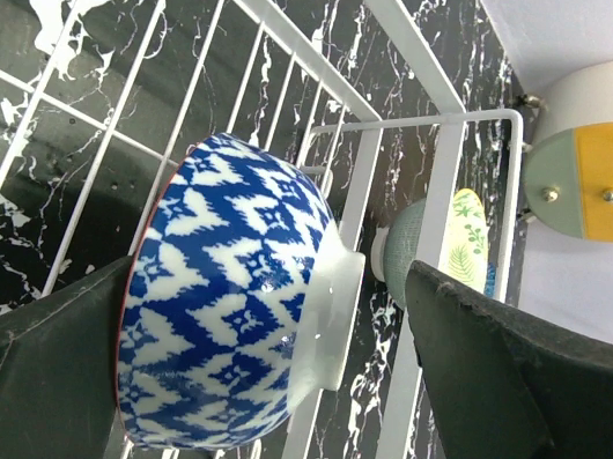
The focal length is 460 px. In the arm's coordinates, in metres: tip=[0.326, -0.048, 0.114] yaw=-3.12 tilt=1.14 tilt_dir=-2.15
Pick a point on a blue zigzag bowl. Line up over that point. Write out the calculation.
Blue zigzag bowl: pixel (236, 323)
Where the gripper would land: (272, 267)
Gap right in the picture ≈ -0.035 m
Gap up in the picture ≈ -0.007 m
Picture right, in the arm's axes = (cos(yaw), sin(yaw)) = (cos(-3.12), sin(-3.12)) = (-1.000, -0.022)
Picture up, in the arm's axes = (-sin(yaw), cos(yaw)) = (0.022, -1.000)
Move = gap right * picture right + gap up * picture up = -0.035 * (-1.000, -0.022) + (-0.007) * (0.022, -1.000) = (0.035, 0.008) m
Target = tip + move = (0.326, -0.048) + (0.035, 0.008) = (0.361, -0.040) m
Length of the move = sqrt(0.035^2 + 0.008^2) = 0.036 m
Lined up already (within 0.02 m)? 0.036 >= 0.02, so no
